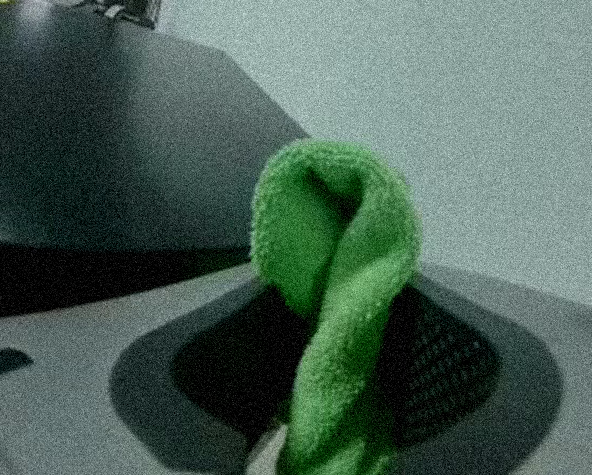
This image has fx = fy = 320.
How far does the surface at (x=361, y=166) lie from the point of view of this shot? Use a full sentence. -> Looking through the camera, the surface at (x=361, y=166) is about 8.1 cm away.
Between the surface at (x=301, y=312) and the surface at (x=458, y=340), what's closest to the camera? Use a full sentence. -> The surface at (x=301, y=312) and the surface at (x=458, y=340) differ in depth, and the closer of them is the surface at (x=458, y=340).
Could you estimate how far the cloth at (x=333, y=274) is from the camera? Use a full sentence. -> The camera sees the cloth at (x=333, y=274) at a depth of 9.8 cm.
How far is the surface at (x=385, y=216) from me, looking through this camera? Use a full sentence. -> Seen from the camera, the surface at (x=385, y=216) lies at a depth of 8.2 cm.
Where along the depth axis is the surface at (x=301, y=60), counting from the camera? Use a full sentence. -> From the viewpoint of this photo, the surface at (x=301, y=60) is 67.0 cm away.
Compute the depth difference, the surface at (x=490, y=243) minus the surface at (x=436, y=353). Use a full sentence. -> The depth of the surface at (x=490, y=243) exceeds that of the surface at (x=436, y=353) by 33.5 cm.
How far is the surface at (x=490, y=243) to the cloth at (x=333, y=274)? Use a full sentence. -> A string stretched from the surface at (x=490, y=243) to the cloth at (x=333, y=274) would measure 40.9 cm.
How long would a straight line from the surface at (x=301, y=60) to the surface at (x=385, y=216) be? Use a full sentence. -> The 3D distance between the surface at (x=301, y=60) and the surface at (x=385, y=216) comes to 70.5 cm.
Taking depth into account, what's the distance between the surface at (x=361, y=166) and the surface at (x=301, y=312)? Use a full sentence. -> Between the surface at (x=361, y=166) and the surface at (x=301, y=312), the distance is 5.1 cm.
